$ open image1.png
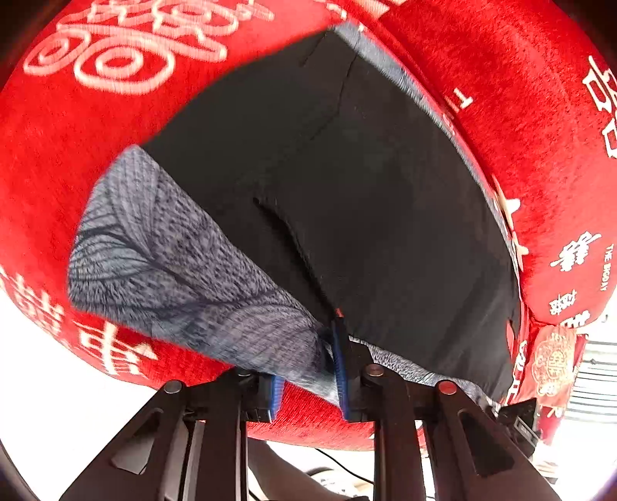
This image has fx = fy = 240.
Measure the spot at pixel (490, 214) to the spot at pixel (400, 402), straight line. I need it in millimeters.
approx 322 millimetres
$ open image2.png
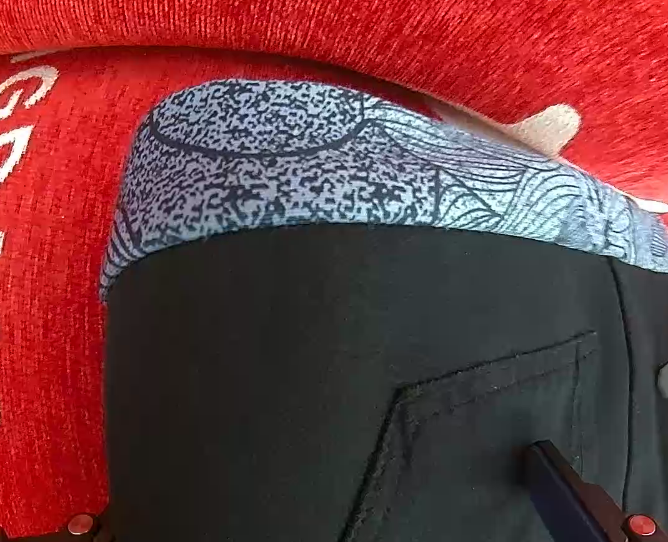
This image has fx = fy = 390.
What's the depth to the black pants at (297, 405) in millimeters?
About 72 millimetres.
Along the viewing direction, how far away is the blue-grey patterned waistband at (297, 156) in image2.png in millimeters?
That's 82 millimetres.
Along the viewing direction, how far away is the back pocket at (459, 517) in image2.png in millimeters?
It's 81 millimetres away.
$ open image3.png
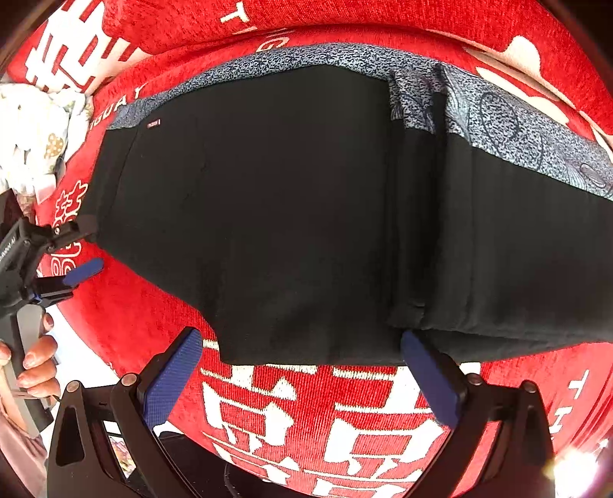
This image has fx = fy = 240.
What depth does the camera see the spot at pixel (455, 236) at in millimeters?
Depth: 79 millimetres.
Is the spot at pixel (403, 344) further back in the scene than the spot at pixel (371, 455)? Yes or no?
no
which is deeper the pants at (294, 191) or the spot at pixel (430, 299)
The pants at (294, 191) is the more distant one.
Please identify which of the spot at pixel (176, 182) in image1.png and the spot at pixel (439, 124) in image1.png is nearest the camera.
The spot at pixel (176, 182) in image1.png is in front.
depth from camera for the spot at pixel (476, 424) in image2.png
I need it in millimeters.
That's 89 millimetres.
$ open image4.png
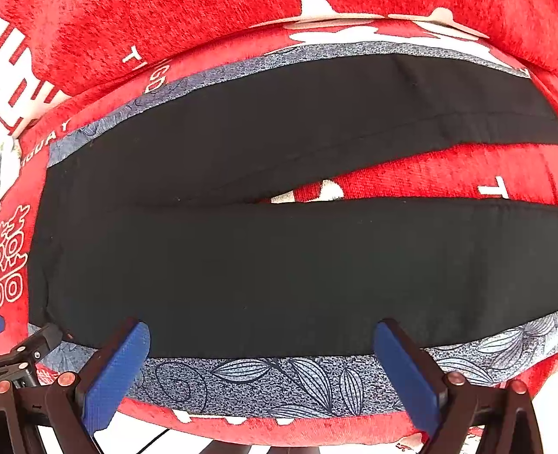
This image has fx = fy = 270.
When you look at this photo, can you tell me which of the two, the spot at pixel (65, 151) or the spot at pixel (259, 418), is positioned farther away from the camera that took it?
The spot at pixel (65, 151).
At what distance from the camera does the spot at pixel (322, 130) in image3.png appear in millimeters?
117 millimetres or so.
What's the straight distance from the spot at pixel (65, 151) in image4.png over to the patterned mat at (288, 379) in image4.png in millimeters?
~436 millimetres
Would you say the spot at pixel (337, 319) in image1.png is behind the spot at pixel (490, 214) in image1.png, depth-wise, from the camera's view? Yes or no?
no
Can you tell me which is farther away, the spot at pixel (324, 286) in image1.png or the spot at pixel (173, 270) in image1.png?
The spot at pixel (324, 286) in image1.png is further.
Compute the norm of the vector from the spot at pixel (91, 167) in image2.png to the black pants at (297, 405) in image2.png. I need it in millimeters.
Roughly 110 millimetres.
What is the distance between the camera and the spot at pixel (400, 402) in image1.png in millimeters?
Around 61 millimetres.
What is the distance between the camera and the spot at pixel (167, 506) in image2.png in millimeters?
Its depth is about 60 millimetres.
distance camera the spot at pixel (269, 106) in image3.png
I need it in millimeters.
Close to 127 millimetres.
